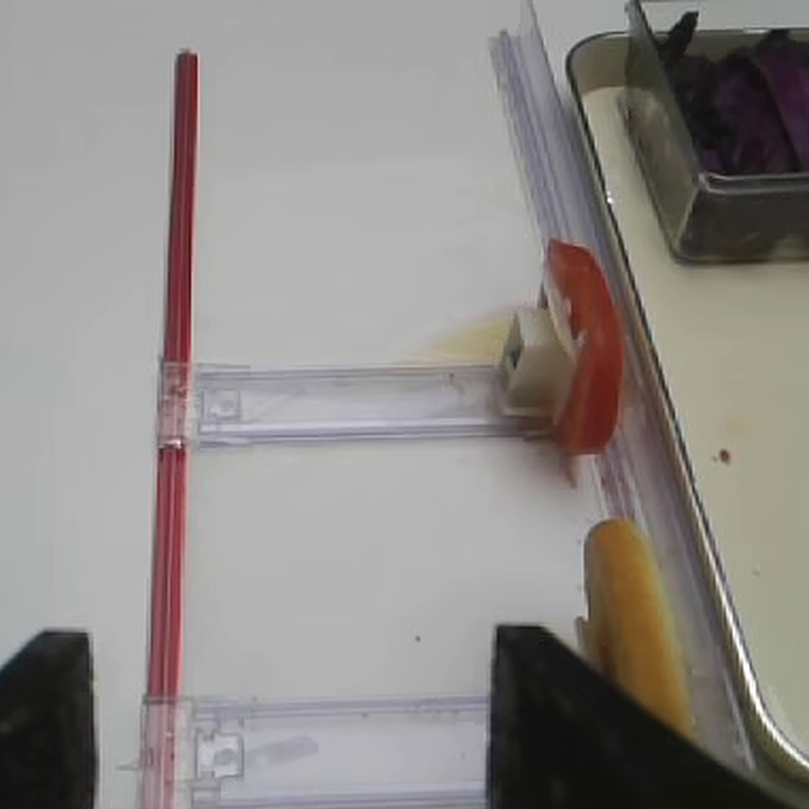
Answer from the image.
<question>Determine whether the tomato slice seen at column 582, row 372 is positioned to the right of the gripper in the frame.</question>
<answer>yes</answer>
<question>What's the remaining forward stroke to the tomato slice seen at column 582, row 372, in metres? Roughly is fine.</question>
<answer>0.24 m</answer>
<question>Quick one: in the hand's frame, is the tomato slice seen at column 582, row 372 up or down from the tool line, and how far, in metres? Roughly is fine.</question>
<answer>0.03 m down</answer>
